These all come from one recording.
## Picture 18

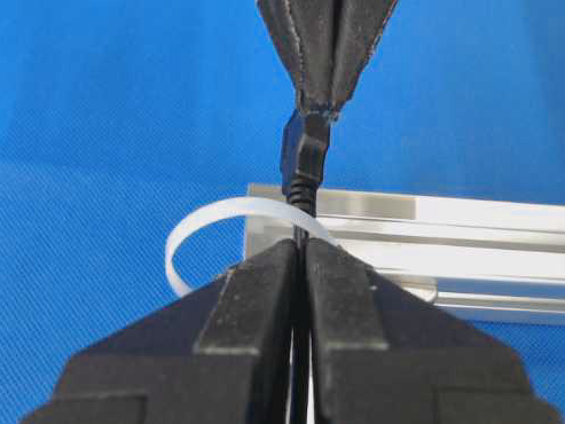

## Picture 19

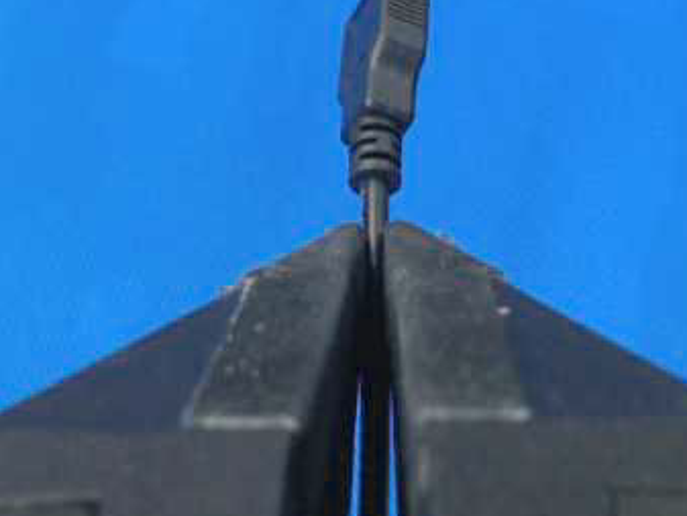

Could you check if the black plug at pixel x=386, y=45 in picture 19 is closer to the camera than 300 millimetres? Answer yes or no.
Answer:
Yes
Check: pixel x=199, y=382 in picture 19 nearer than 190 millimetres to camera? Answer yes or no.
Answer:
Yes
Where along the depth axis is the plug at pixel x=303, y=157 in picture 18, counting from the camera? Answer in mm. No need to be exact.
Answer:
151
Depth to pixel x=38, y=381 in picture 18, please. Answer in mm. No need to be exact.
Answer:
222
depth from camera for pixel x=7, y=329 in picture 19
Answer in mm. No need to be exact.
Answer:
273
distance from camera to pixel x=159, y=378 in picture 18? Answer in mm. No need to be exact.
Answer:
89
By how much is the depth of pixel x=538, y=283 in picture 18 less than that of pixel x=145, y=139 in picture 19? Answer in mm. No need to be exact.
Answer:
77
